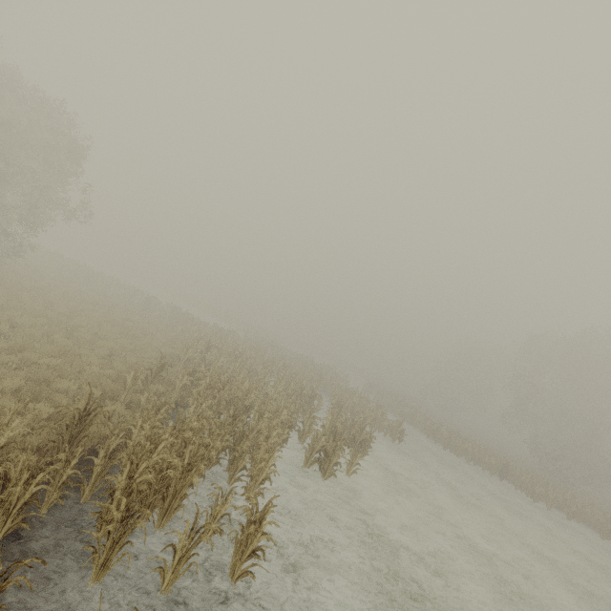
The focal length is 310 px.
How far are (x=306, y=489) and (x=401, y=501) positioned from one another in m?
5.27

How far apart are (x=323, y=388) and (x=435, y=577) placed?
78.3 ft

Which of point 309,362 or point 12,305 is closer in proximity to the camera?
point 12,305

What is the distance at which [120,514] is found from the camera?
16.0 ft

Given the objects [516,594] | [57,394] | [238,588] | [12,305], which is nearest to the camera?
[238,588]

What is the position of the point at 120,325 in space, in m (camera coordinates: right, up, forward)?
(-12.26, -1.30, 20.28)

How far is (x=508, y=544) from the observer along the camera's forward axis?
13.8 m

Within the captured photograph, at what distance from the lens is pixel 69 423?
20.6ft

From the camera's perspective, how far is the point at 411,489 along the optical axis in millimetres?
15258

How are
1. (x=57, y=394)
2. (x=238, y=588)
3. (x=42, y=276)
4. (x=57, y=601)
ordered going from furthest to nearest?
1. (x=42, y=276)
2. (x=57, y=394)
3. (x=238, y=588)
4. (x=57, y=601)

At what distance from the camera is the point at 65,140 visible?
22.2 metres

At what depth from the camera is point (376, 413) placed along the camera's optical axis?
73.9 feet

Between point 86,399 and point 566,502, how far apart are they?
3329 cm

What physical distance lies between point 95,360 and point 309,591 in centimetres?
1050

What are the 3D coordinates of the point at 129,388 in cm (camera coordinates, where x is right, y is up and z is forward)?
(-589, -276, 1022)

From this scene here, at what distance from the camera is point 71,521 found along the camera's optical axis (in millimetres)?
5637

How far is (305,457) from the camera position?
12.1 meters

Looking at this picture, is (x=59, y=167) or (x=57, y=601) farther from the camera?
(x=59, y=167)

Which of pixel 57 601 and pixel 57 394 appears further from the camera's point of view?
pixel 57 394
